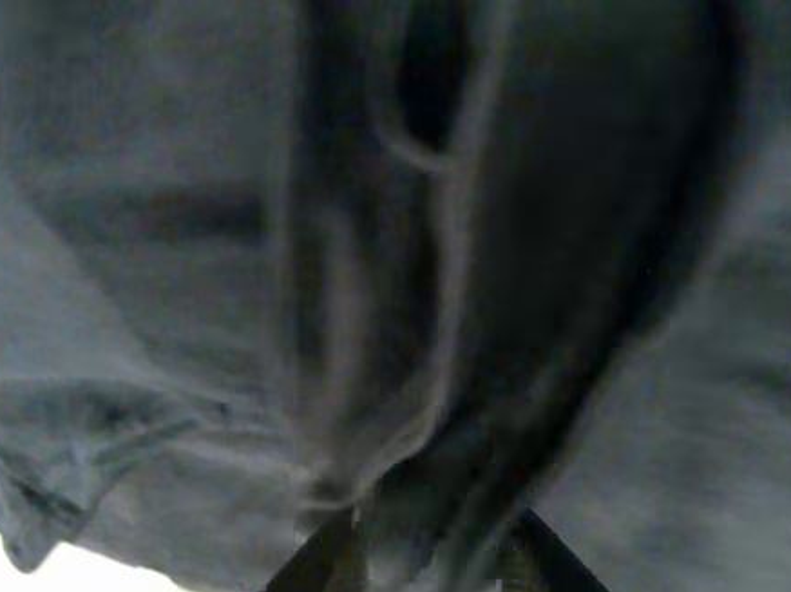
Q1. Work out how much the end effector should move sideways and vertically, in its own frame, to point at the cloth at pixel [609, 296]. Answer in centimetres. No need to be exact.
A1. right by 3 centimetres / up by 4 centimetres

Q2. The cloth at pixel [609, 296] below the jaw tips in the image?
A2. no

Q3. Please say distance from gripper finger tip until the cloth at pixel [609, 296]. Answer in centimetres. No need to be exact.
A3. ~5 centimetres

